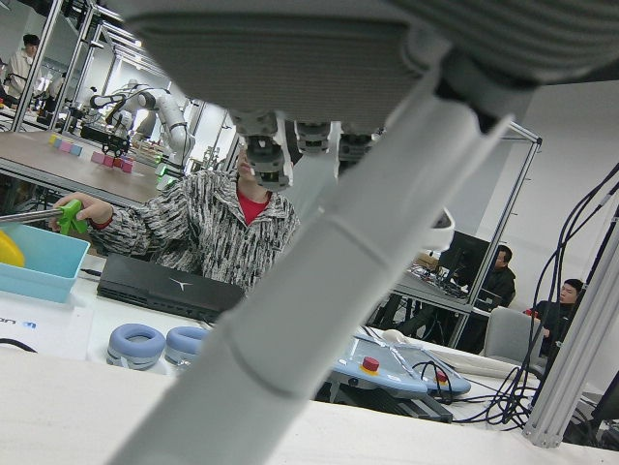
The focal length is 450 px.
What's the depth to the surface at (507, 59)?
0.07m.

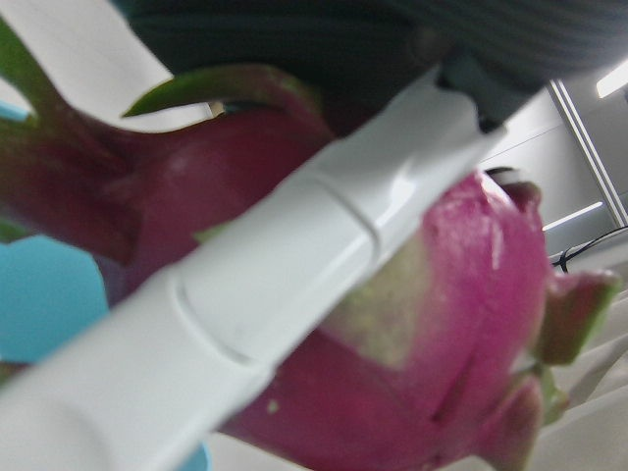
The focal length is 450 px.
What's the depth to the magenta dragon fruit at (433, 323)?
0.09m.

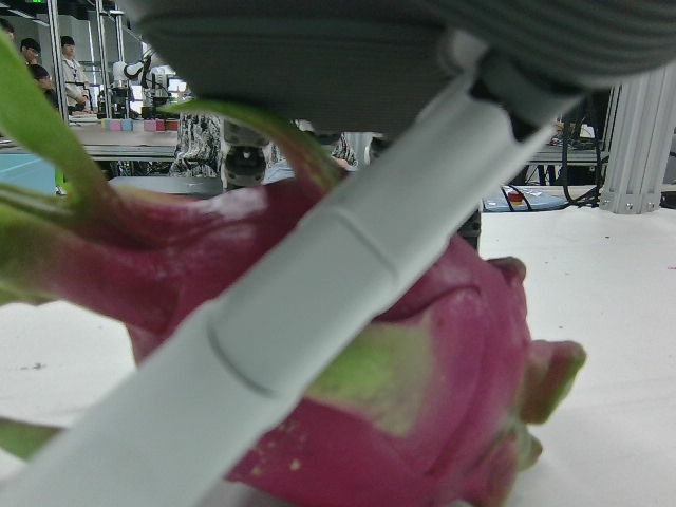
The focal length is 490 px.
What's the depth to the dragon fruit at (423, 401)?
0.11m.

